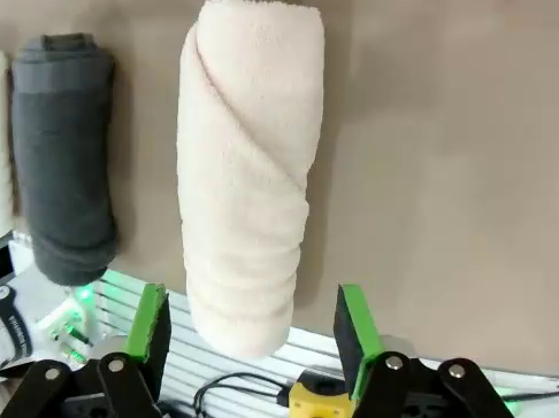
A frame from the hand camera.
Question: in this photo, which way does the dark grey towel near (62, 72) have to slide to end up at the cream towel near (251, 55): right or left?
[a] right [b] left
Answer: [a] right

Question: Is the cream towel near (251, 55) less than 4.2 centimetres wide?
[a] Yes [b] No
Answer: [b] No

